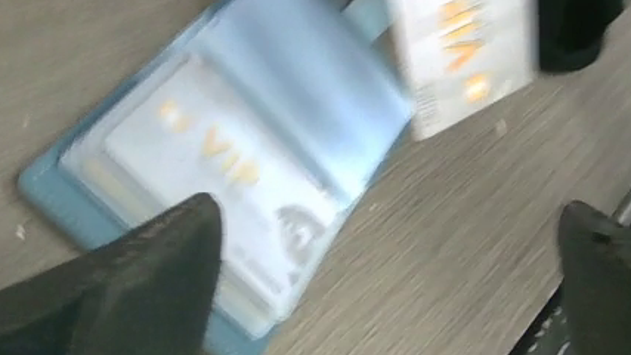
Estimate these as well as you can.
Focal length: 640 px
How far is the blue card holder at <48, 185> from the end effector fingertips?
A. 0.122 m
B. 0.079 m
A.
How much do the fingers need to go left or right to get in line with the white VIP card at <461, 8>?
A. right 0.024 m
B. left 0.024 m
A.
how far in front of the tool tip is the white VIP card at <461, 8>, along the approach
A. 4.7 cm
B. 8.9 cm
B.
